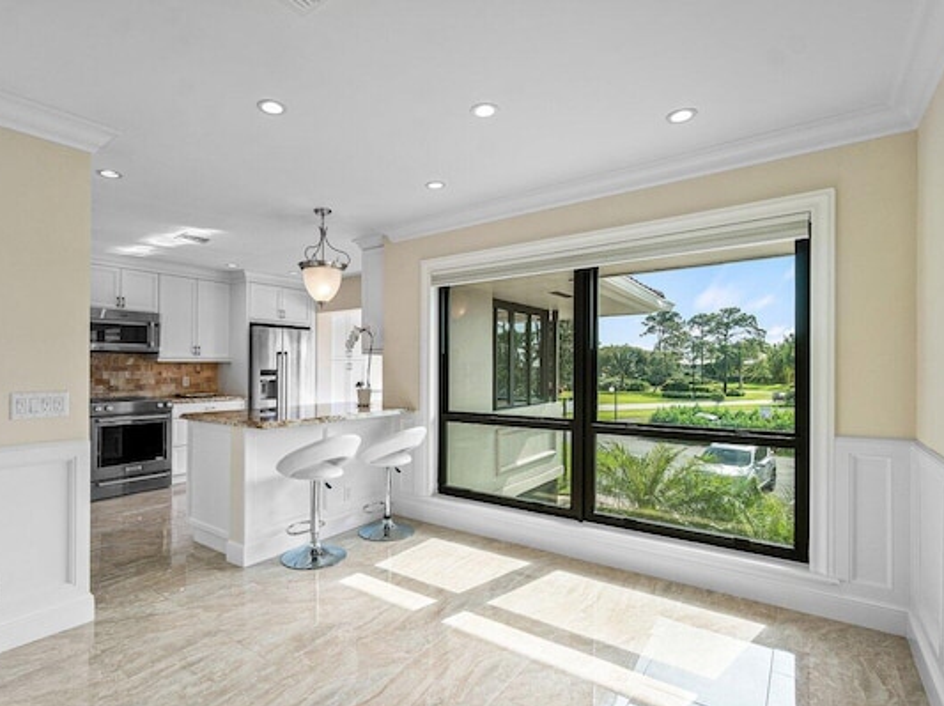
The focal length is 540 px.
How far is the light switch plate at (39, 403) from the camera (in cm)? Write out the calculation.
Edges: (9, 406), (70, 405)
Physical size ~ 28.5 cm
Apparent size = sqrt((70 - 9)**2 + (406 - 405)**2) = 61 px
Depth = focal length * physical size / apparent size = 540 * 28.5 / 61 = 252.3 cm
